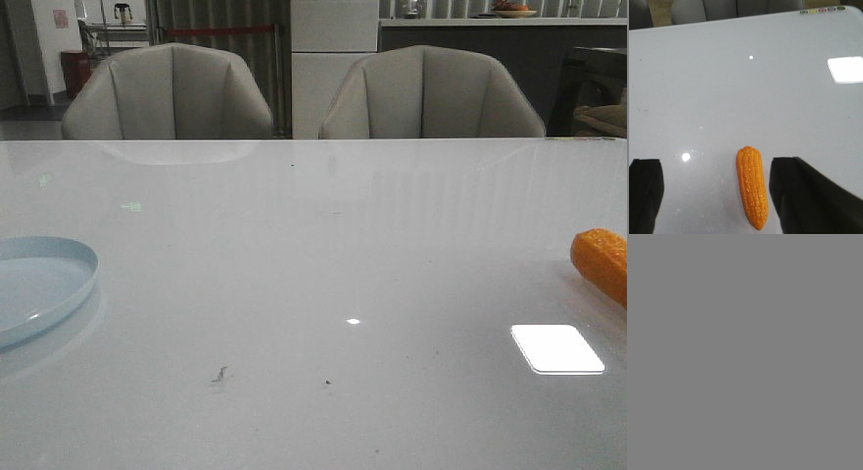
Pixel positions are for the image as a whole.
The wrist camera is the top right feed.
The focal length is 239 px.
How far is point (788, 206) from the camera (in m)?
0.090
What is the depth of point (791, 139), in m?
0.477
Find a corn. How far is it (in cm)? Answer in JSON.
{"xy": [752, 186], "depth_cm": 38.4}
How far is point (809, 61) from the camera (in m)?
0.619
